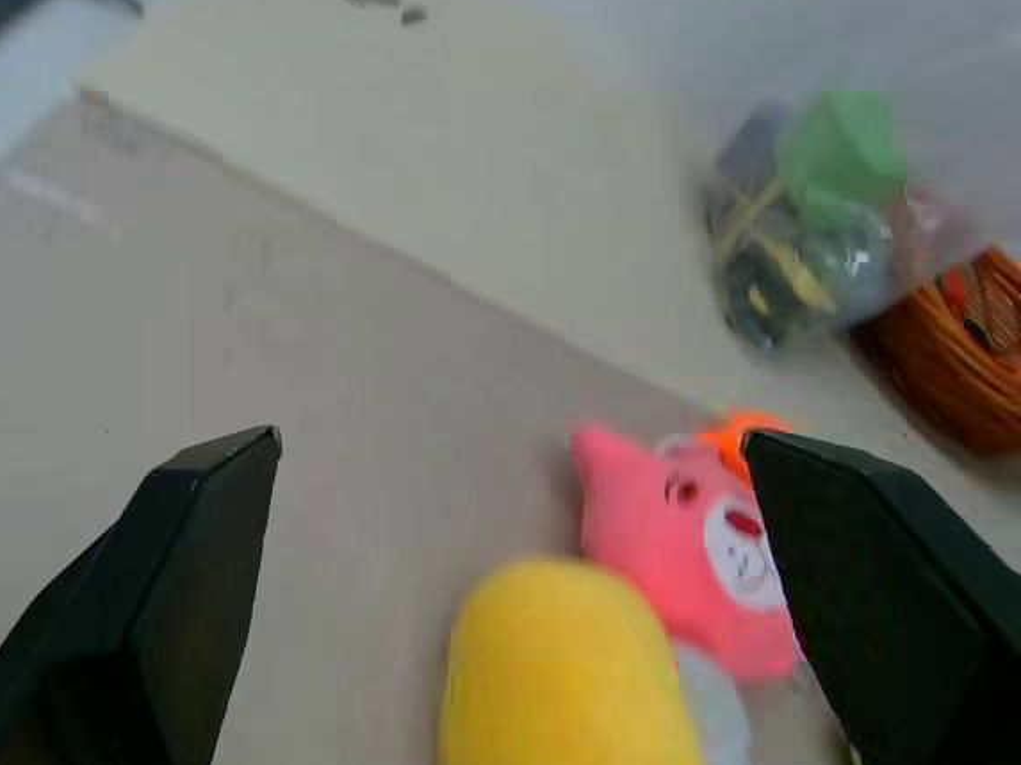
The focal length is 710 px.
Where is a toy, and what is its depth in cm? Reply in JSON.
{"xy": [563, 707], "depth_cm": 16.2}
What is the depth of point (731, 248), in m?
0.45
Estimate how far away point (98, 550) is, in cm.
6.7
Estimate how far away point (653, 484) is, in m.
0.23
